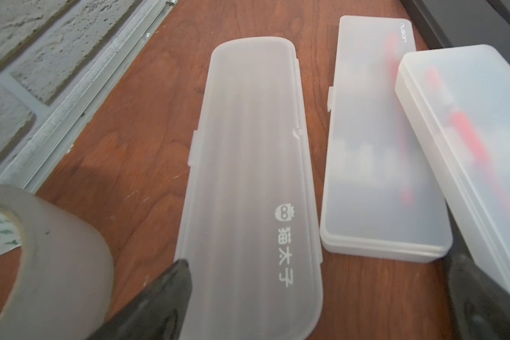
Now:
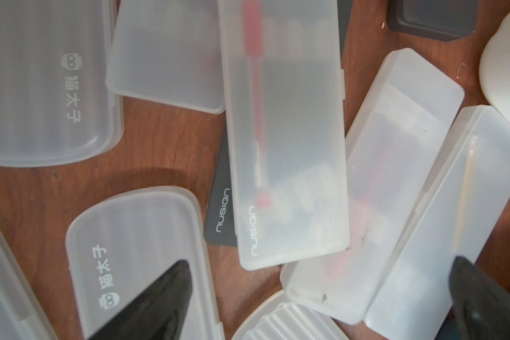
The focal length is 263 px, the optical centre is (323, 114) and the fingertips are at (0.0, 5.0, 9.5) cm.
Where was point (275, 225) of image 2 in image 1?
out of view
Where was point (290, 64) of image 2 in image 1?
out of view
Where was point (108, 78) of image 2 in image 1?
[322, 226]
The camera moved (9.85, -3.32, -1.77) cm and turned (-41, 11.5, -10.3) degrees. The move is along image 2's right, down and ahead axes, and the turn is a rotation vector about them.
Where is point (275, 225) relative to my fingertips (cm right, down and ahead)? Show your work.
In image 1: out of view, so can't triangulate
Estimated depth: about 15.8 cm
Right of the camera: about -2.9 cm
Down from the camera: about 6.2 cm
From the fingertips = (right, down, depth) - fingertips = (-2.9, 6.2, 15.8) - (0.0, 5.0, 9.5) = (-2.9, 1.2, 6.3) cm
Would the fingertips close on that exact spot? no
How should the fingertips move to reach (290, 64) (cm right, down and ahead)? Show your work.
In image 1: out of view, so can't triangulate
Estimated depth: about 16.2 cm
Right of the camera: about -2.0 cm
Down from the camera: about -2.9 cm
From the fingertips = (right, down, depth) - fingertips = (-2.0, -2.9, 16.2) - (0.0, 5.0, 9.5) = (-2.0, -7.9, 6.7) cm
Would the fingertips close on that exact spot? no
